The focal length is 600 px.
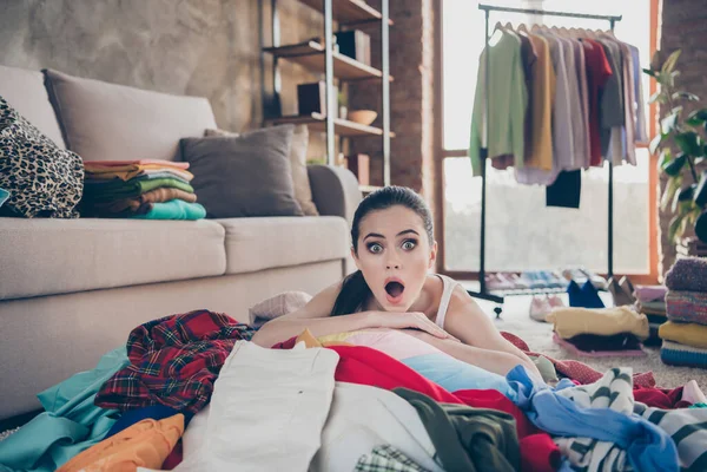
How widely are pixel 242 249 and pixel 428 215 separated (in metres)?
1.05

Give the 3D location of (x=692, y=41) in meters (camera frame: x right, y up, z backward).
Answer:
(2.36, 1.35, -4.18)

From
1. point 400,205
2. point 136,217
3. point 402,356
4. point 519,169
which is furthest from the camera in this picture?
point 519,169

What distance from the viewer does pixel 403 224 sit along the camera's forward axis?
49.4 inches

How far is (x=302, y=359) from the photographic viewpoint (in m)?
0.86

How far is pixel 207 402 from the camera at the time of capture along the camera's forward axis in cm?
93

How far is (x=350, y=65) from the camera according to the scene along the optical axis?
425 cm

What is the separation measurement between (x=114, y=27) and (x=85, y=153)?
915 millimetres

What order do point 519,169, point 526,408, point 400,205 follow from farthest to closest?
point 519,169 > point 400,205 > point 526,408

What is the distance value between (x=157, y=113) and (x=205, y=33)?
103 centimetres

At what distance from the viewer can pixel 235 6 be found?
371 centimetres

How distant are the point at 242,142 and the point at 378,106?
2.37 meters

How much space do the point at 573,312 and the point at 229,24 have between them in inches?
104

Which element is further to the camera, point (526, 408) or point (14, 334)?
point (14, 334)

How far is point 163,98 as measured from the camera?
2756mm

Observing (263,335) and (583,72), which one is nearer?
(263,335)

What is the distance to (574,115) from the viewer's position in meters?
3.22

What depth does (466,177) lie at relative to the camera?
5039 mm

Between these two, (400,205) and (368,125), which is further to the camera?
(368,125)

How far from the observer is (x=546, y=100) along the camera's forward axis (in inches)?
124

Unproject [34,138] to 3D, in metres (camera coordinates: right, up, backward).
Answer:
(-0.89, 0.27, -1.67)

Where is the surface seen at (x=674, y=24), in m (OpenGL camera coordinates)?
(2.25, 1.49, -4.22)

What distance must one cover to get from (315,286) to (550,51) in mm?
1802
